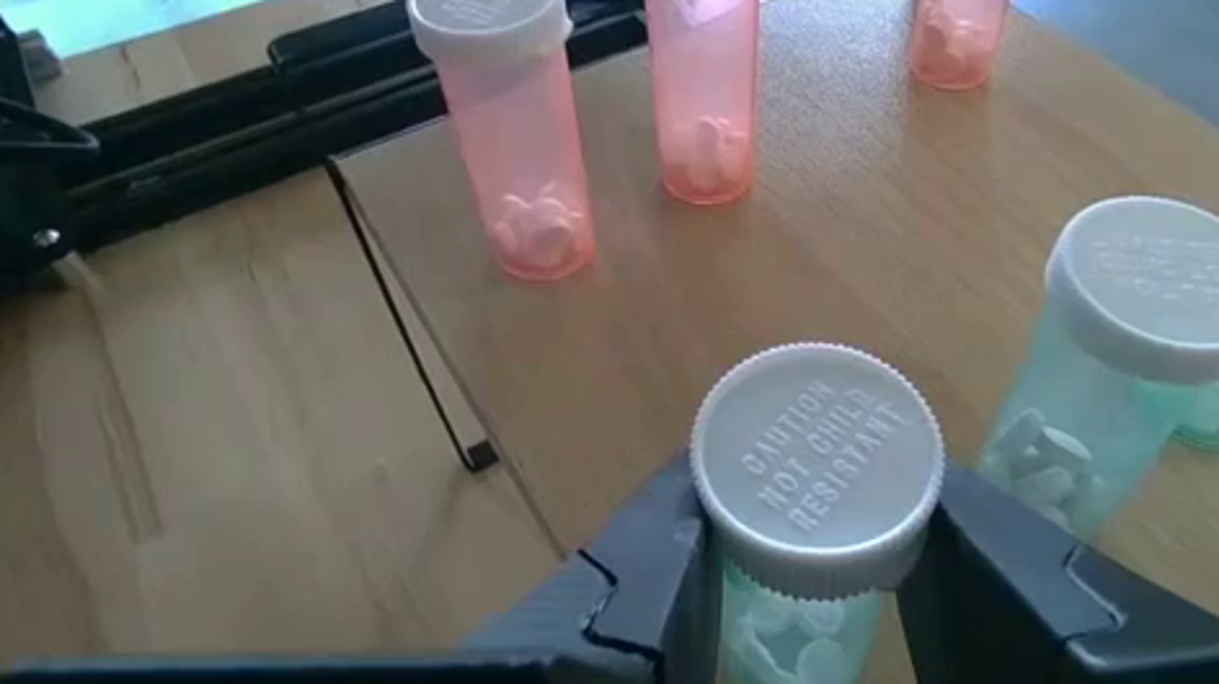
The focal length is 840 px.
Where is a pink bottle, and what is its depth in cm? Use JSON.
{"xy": [489, 1], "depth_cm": 14.4}
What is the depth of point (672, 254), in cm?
18.9
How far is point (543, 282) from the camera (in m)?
0.183
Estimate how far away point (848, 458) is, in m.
0.088
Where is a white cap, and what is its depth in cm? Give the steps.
Position in the image: (814, 427)
Edges: (818, 344), (818, 597)
Span in pixels = 597 - 344 = 253 px
Physical span ≈ 2.8 cm
Distance from the camera = focal length × physical span / span in pixels = 840 × 2.8 / 253 = 9.3 cm
